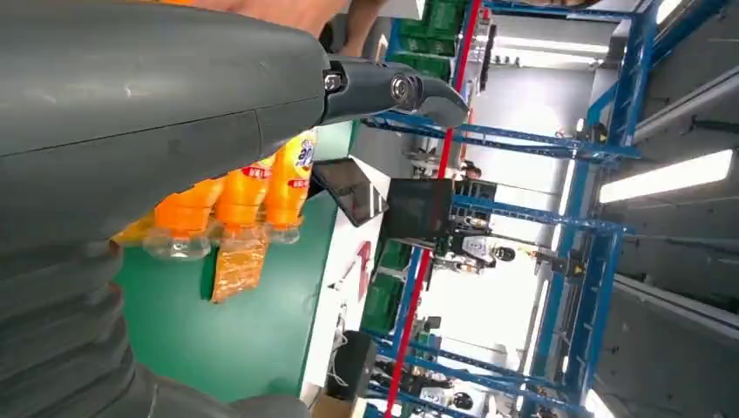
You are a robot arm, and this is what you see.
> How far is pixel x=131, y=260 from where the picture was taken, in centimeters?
38.4 cm.
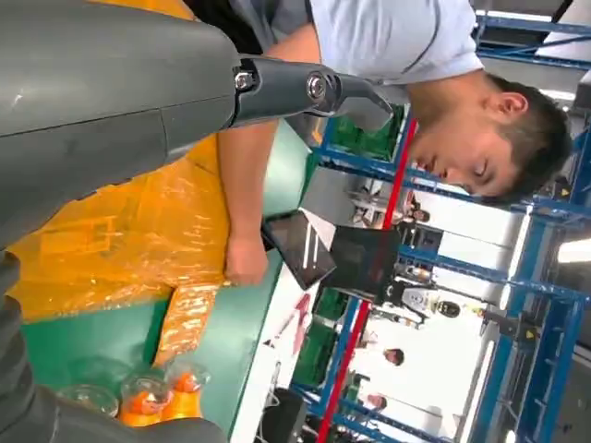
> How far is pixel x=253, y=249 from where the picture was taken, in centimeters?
61.4 cm.
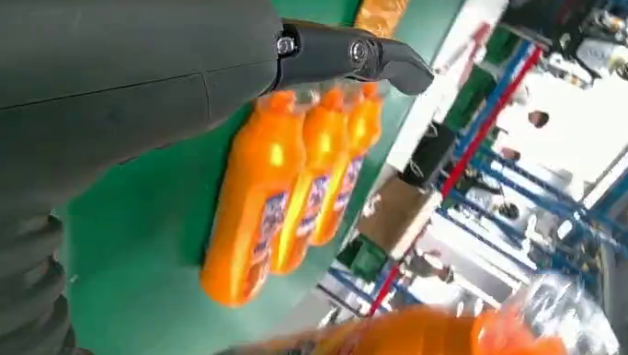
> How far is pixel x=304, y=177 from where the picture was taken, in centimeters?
46.8 cm.
